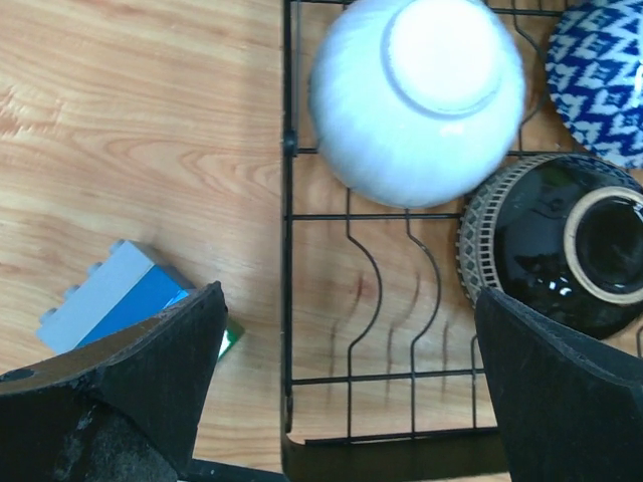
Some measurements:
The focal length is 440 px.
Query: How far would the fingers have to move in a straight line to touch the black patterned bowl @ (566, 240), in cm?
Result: approx. 10.7 cm
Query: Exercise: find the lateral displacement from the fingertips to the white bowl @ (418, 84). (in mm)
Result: right: 28 mm
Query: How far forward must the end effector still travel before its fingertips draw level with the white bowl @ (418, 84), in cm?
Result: approx. 8.7 cm
